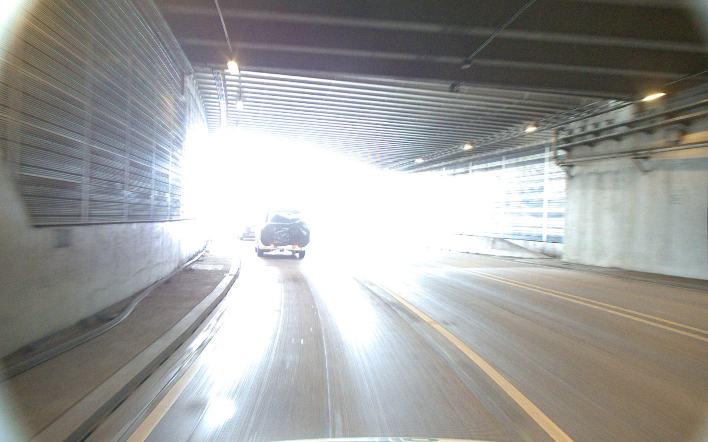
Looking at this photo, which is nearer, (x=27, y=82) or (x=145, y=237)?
(x=27, y=82)

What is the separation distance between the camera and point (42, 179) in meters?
6.50

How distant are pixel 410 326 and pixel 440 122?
16041 millimetres

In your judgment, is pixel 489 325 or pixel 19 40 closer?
pixel 19 40

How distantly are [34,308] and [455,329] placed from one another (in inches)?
206

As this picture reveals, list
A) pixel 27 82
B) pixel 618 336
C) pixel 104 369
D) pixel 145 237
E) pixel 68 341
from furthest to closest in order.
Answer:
pixel 145 237
pixel 618 336
pixel 68 341
pixel 27 82
pixel 104 369

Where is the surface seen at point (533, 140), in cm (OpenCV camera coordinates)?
(790, -333, 2710)

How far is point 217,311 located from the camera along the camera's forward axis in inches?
385

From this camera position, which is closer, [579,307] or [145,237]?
[579,307]

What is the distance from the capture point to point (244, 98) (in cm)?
2020

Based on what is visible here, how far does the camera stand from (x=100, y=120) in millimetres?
8348

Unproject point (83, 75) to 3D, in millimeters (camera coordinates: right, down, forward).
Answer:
(-3540, -1733, 7634)

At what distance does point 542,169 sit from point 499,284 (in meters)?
13.9

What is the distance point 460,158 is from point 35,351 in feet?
102

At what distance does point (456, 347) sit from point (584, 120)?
1581 cm

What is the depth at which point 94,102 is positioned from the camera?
8.05m

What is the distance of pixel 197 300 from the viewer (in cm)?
1025

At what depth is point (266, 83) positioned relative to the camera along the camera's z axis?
18.2 m

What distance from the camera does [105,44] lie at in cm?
849

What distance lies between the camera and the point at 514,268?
1881 centimetres

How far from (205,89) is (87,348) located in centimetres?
1405

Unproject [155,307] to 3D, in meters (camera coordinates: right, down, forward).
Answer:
(-3.20, 1.35, 9.35)

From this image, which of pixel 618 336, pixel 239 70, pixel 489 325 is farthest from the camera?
pixel 239 70
